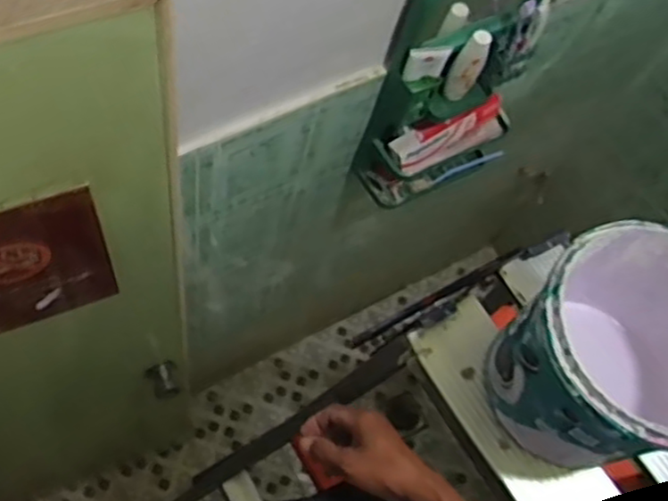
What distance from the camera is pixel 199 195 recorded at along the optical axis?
3.727 feet

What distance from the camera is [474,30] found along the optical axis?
1.080 m

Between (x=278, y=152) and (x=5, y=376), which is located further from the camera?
(x=5, y=376)

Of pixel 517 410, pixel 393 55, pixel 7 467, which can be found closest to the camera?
pixel 517 410

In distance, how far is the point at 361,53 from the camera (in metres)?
1.038

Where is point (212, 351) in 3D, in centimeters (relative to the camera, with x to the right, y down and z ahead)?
(-37.9, 31.5, 217.3)

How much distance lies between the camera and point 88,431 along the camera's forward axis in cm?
226.5

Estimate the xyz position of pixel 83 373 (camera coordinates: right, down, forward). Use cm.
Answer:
(-84.0, 41.5, 228.8)

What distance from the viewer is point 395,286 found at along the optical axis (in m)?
2.675

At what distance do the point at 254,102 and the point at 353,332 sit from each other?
1.722 m

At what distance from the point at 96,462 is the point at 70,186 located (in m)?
1.844

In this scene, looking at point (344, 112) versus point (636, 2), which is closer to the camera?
point (344, 112)

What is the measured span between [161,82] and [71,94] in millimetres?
77

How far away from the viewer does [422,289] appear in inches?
106.25

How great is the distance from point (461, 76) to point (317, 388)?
1531mm

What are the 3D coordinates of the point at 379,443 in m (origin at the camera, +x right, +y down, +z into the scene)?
(0.038, 0.168, 0.629)

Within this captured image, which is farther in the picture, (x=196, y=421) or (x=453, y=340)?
(x=196, y=421)

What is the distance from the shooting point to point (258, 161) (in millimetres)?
1161

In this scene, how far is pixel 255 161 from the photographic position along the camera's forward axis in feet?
3.801

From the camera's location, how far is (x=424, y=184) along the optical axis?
4.517ft

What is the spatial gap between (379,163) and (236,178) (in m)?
0.292

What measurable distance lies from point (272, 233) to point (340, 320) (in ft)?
3.848

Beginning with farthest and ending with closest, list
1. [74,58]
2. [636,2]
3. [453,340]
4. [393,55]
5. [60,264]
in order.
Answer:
[636,2] → [393,55] → [60,264] → [453,340] → [74,58]
